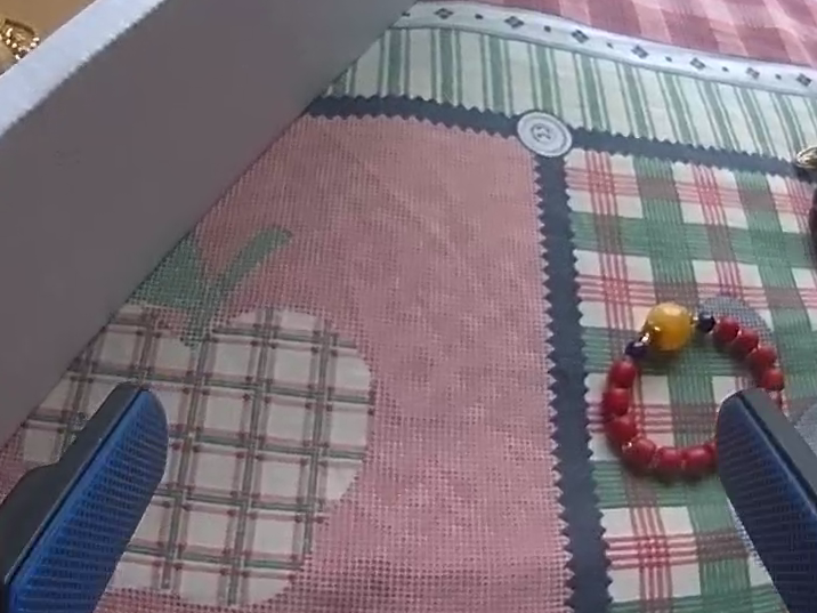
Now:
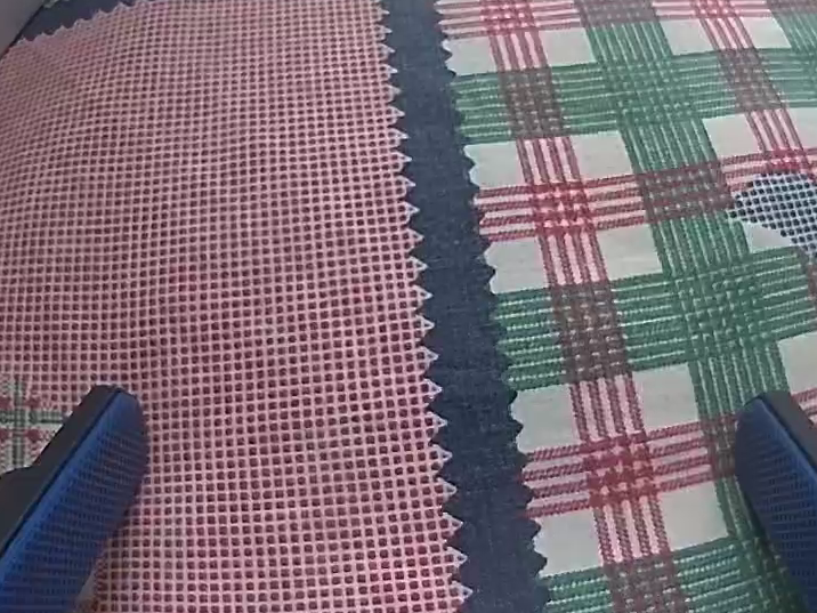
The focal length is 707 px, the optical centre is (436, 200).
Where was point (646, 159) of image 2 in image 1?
[660, 275]
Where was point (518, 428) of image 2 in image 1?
[587, 391]
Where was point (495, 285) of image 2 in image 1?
[582, 322]
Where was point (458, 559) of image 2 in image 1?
[556, 443]
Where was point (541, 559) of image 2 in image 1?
[592, 450]
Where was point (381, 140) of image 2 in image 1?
[532, 237]
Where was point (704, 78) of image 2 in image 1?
[697, 238]
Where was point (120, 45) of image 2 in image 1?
[385, 143]
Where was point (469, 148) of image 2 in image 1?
[575, 251]
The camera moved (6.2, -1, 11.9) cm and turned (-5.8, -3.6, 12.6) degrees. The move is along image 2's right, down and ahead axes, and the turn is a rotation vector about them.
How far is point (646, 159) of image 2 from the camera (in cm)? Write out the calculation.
In image 1: (660, 275)
Lens distortion: too large to triangulate
Depth by eye ≈ 13.5 cm
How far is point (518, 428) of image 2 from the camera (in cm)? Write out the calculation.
In image 1: (587, 391)
Lens distortion: too large to triangulate
Depth by eye ≈ 10.8 cm
